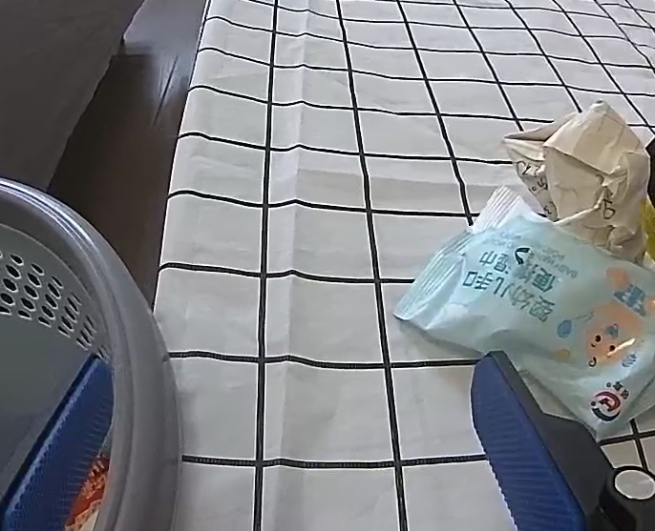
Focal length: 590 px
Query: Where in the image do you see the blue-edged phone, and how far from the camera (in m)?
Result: Not in this picture
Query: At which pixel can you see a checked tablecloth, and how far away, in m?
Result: <384, 32>, 0.375 m
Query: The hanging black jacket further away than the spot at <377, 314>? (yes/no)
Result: Not in frame
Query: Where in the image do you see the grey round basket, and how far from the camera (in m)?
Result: <136, 337>, 0.183 m
